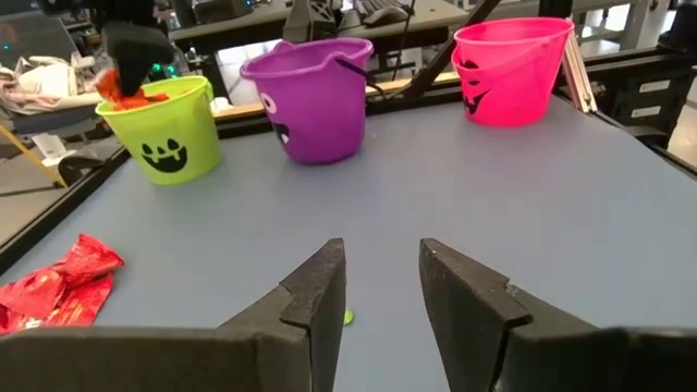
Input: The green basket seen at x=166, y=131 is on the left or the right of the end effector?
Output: Left, I think.
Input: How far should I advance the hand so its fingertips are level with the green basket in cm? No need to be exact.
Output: Estimated 36cm.
